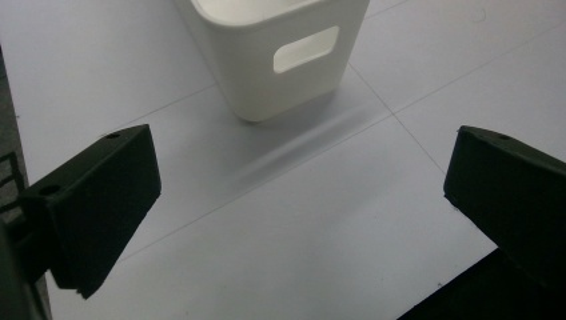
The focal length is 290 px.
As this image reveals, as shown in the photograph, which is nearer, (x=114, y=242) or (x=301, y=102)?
(x=114, y=242)

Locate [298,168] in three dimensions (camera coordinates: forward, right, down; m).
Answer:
(0.199, 0.010, 0.006)

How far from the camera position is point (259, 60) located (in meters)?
0.151

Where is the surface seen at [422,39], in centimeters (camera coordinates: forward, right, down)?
(24.8, 12.0, -10.4)

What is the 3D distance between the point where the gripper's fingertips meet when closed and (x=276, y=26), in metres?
0.064

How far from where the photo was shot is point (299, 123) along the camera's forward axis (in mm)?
215

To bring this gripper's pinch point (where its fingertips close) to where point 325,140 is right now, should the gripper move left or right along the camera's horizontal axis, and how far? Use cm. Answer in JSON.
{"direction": "right", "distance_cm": 2.5}

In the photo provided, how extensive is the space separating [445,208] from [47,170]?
0.270 m

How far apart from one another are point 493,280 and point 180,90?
0.810 feet

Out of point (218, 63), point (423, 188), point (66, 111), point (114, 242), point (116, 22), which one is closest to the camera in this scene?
point (114, 242)

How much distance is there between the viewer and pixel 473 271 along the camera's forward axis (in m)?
0.170

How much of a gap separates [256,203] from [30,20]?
0.273m

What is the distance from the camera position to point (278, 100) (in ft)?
0.642

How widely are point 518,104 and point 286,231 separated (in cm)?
20.1

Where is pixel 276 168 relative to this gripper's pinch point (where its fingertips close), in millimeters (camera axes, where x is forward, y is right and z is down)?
(92, -9, 10)

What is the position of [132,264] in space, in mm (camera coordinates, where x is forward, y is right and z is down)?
(174, -91, 63)

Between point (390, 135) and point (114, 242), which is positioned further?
point (390, 135)

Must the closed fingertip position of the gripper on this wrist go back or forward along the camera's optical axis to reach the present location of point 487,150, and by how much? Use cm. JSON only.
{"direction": "back", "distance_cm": 3.5}

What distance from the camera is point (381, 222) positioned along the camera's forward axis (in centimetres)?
18.3

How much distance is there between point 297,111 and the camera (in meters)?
0.219

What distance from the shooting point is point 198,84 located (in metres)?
0.230

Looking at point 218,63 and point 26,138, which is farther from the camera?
point 26,138

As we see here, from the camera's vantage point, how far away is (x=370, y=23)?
0.840 feet

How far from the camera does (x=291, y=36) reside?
145 millimetres

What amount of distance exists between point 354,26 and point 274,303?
16.3cm

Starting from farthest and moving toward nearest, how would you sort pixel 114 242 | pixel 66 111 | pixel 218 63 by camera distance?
pixel 66 111, pixel 218 63, pixel 114 242

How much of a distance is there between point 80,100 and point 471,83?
1.009ft
